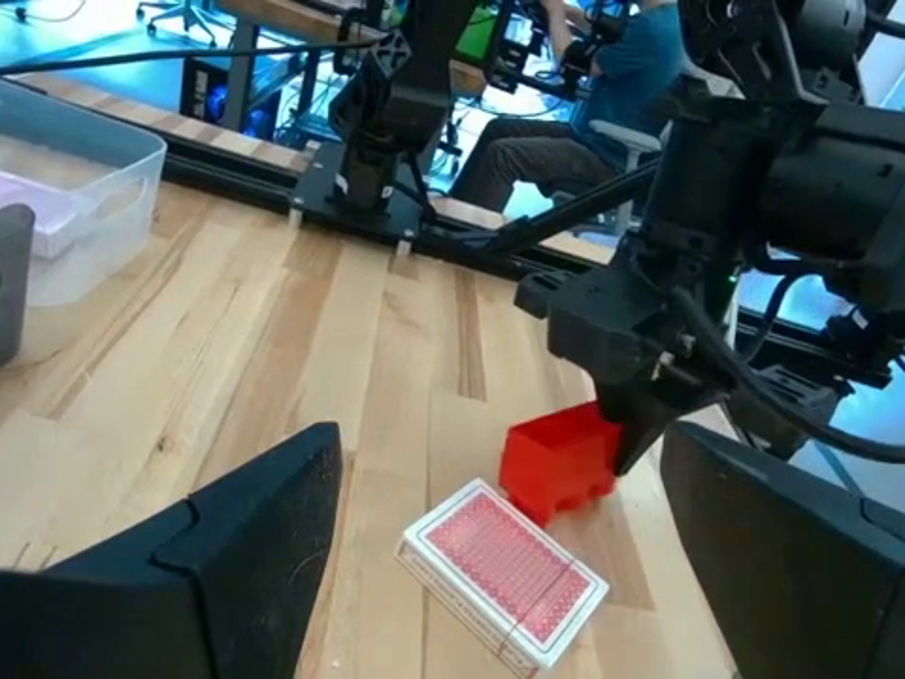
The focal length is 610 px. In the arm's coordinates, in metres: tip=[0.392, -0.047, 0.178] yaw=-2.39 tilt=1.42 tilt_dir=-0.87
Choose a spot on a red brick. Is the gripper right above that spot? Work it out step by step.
Red brick: at (564, 459)
Where the gripper would land: below the image
Gap right in the image ≈ 0.091 m
Gap up in the image ≈ 0.178 m
Image right, in the arm's axes = (cos(yaw), sin(yaw)) = (cos(-2.39), sin(-2.39)) = (-0.731, -0.683)
Image up, in the arm's axes = (-sin(yaw), cos(yaw)) = (0.683, -0.731)
Move = gap right × image right + gap up × image up = 0.091 × (-0.731, -0.683) + 0.178 × (0.683, -0.731) = (0.055, -0.192) m
New position = tip + move = (0.392, -0.047) + (0.055, -0.192) = (0.447, -0.239) m
Distance to move = √(0.055² + (-0.192)²) = 0.200 m
Lined up (within 0.02 m)? 0.200 ≥ 0.02, so no
